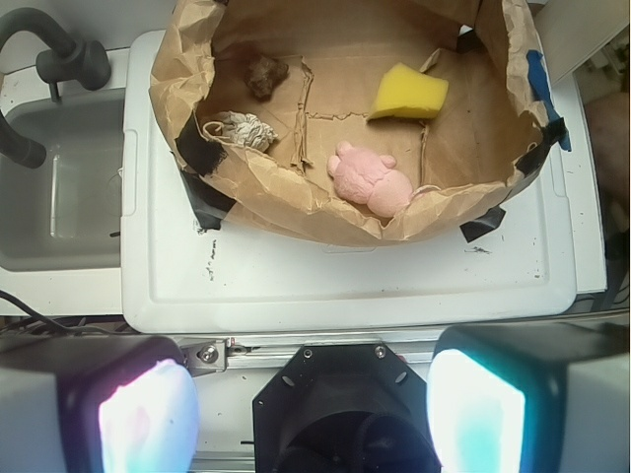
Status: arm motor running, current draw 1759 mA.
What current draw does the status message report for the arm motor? 1759 mA
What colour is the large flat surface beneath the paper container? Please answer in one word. White
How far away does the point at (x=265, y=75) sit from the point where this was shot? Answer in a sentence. The image puts the point at (x=265, y=75) at a depth of 10.7 inches.
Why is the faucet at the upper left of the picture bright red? It is dark grey, not red.
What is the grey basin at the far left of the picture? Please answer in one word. Sink
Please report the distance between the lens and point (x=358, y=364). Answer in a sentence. Point (x=358, y=364) has a depth from the camera of 9.8 inches.
